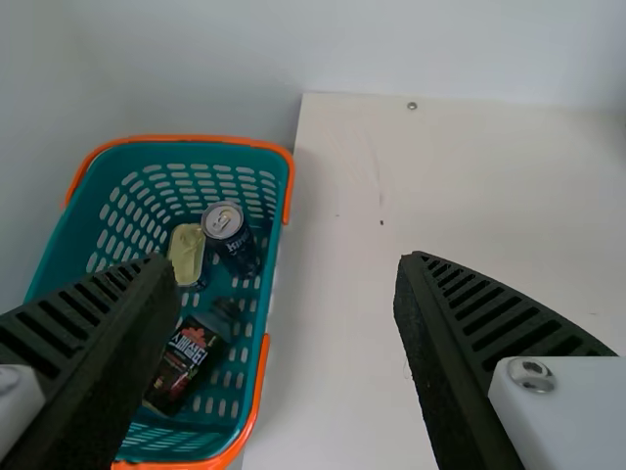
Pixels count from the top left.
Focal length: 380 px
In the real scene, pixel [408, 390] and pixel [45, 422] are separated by 15 in, point to point.
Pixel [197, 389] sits 20 in from the camera.
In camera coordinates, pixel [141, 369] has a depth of 4 in.
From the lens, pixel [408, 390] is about 16 in away.
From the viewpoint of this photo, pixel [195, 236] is 23 in away.
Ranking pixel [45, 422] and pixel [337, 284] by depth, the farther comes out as pixel [337, 284].
